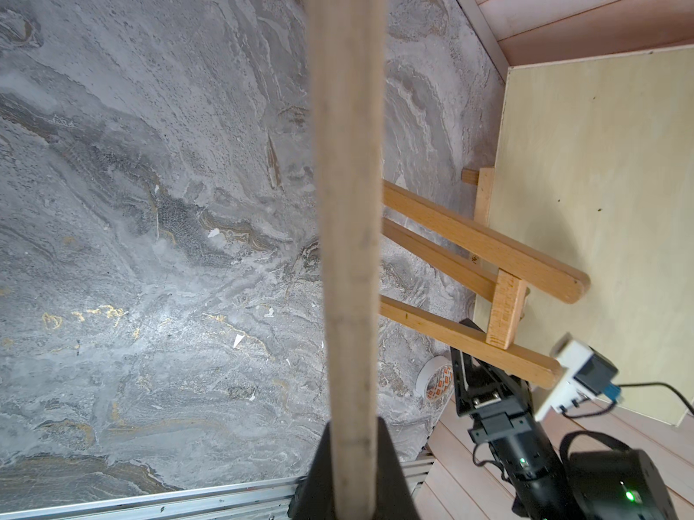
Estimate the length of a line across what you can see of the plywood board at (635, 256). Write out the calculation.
Physical span ~ 39.2 cm
Opposite edges: (635, 53), (635, 381)
Span in the image = 381 - 53 = 328 px
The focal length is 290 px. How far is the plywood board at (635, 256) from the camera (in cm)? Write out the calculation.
Distance from the camera = focal length * physical span / span in the image = 290 * 39.2 / 328 = 34.7 cm
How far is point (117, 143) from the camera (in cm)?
24.8
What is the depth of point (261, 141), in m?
0.304
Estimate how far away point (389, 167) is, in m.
0.396
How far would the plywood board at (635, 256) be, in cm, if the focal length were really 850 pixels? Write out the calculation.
Distance from the camera = focal length * physical span / span in the image = 850 * 39.2 / 328 = 101.6 cm
